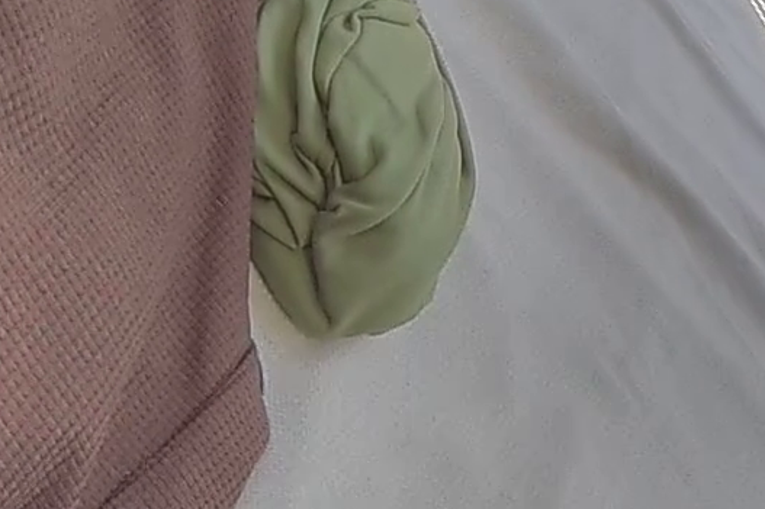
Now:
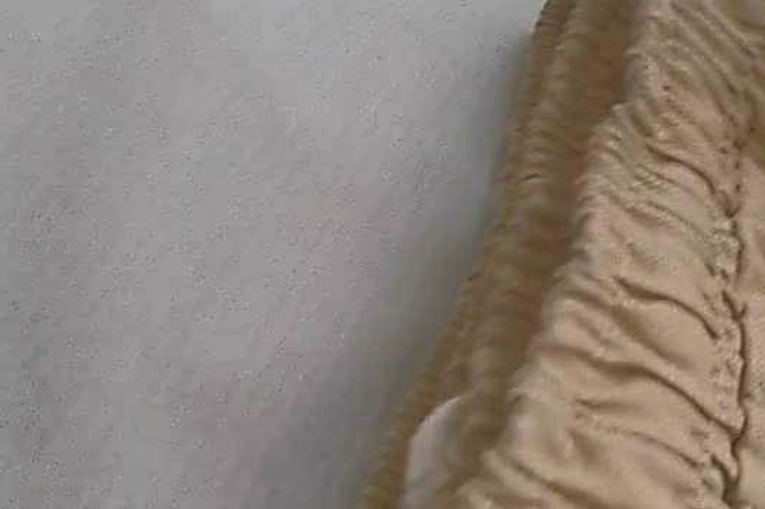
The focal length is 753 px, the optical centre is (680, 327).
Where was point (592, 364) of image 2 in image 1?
out of view
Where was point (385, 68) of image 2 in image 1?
out of view
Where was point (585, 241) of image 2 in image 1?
out of view
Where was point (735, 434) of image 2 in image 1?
out of view
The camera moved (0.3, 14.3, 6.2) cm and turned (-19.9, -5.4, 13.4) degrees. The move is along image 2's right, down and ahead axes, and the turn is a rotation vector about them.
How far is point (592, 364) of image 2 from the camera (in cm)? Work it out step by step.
Same point in image 1: out of view, so can't triangulate
Estimated depth: about 7.9 cm
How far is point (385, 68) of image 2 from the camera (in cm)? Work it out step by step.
Same point in image 1: out of view, so can't triangulate
Estimated depth: about 12.9 cm
